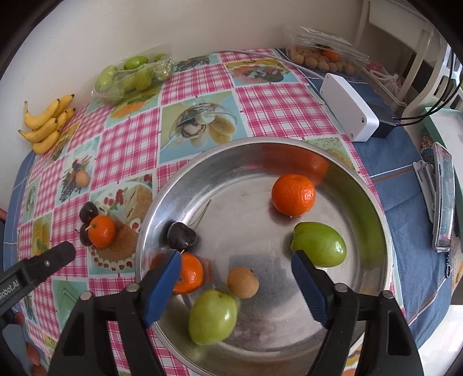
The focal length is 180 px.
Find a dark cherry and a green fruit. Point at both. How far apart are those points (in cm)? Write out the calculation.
Dark cherry: at (182, 238), depth ≈ 15.0 cm
Green fruit: at (322, 243), depth ≈ 12.7 cm
Offset across the image ≈ 11.6 cm
Depth offset = 15.0 - 12.7 = 2.3 cm
Straight-line distance = √(offset across the image² + depth offset²) = √(11.6² + 2.3²) = 11.8 cm
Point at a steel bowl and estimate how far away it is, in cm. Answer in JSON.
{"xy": [277, 338], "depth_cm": 13.0}
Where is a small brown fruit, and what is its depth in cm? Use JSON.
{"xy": [242, 281], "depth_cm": 13.3}
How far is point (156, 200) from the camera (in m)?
0.15
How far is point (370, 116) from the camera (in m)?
0.16
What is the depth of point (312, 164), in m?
0.17
